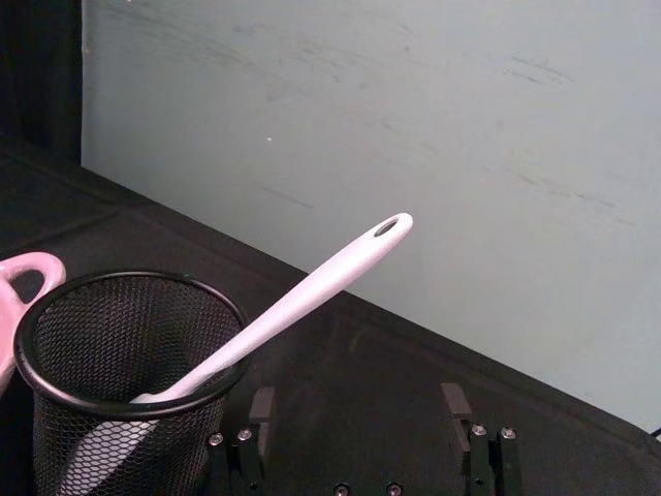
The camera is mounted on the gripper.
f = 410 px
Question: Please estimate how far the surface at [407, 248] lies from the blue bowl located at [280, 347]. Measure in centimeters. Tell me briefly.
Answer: This image doesn't seem to have a blue bowl in it.

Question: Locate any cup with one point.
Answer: [93, 331]

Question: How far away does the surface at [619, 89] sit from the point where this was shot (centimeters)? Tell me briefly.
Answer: 55.3 cm.

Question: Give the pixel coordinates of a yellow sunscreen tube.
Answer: I don't see any yellow sunscreen tube in this image.

